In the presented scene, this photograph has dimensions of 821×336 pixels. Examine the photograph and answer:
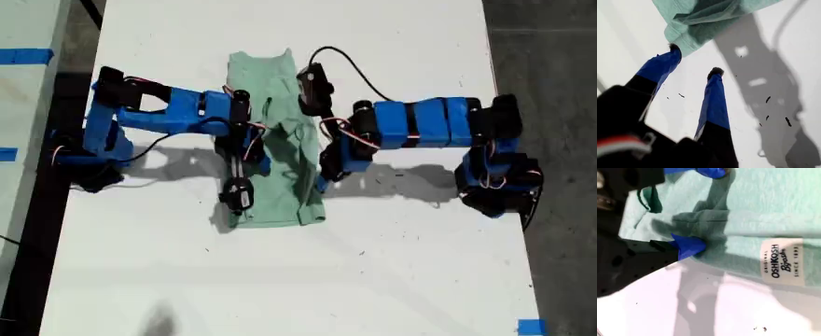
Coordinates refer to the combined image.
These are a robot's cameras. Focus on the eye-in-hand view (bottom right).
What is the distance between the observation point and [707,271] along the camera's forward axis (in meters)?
0.133

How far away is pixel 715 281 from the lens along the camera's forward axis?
0.424ft

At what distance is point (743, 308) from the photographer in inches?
4.60

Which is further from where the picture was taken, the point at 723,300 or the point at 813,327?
the point at 723,300

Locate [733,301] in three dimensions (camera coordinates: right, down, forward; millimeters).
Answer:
(13, 47, 122)

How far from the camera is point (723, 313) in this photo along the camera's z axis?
130 mm

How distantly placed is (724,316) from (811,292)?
72 mm

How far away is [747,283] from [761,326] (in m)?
0.034

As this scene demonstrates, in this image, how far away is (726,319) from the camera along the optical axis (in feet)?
0.423

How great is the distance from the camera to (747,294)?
4.46 inches

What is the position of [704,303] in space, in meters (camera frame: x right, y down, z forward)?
(-0.011, 0.057, 0.142)

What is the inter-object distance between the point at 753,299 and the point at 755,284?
0.043 feet

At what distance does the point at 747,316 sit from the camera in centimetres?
11.6

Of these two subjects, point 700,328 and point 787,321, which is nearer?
point 787,321

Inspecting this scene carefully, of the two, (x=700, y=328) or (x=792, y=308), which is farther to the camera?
(x=700, y=328)

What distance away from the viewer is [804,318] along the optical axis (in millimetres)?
93
